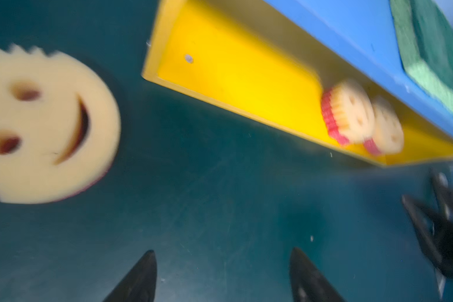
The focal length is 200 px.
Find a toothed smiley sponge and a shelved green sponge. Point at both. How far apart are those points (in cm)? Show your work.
Toothed smiley sponge: pixel (34, 124), depth: about 12.8 cm
Shelved green sponge: pixel (440, 64), depth: about 19.6 cm
Offset across the image: about 34.4 cm
Depth offset = 19.6 - 12.8 = 6.8 cm
Total distance = sqrt(offset across the image^2 + depth offset^2) = sqrt(34.4^2 + 6.8^2) = 35.1 cm
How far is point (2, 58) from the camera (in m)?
0.128
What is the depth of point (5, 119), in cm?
12.1
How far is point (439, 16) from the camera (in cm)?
23.4
